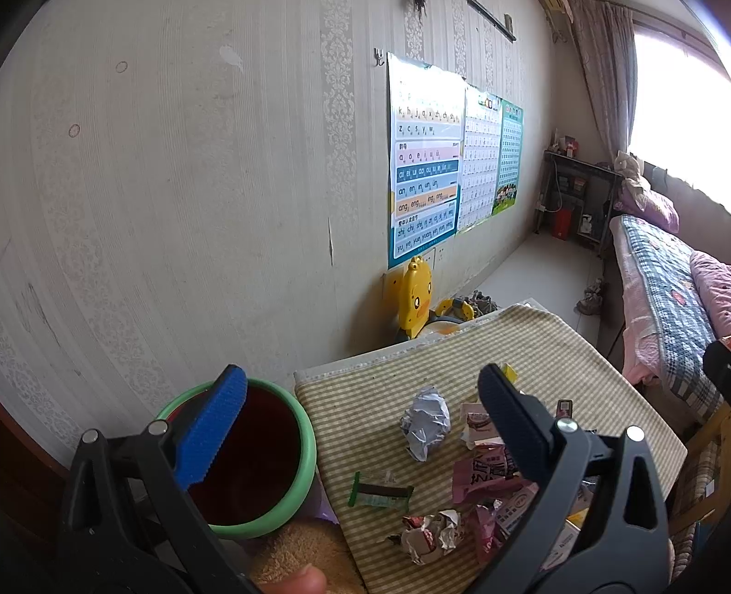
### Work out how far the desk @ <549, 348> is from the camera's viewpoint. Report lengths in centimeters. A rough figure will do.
44 cm

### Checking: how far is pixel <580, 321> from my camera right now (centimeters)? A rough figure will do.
113 cm

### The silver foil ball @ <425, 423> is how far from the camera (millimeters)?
307 mm

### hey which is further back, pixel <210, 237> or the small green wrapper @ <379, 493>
Pixel <210, 237>

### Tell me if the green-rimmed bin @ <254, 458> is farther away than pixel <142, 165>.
Yes

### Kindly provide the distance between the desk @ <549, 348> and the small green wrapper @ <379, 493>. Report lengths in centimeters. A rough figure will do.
40 cm

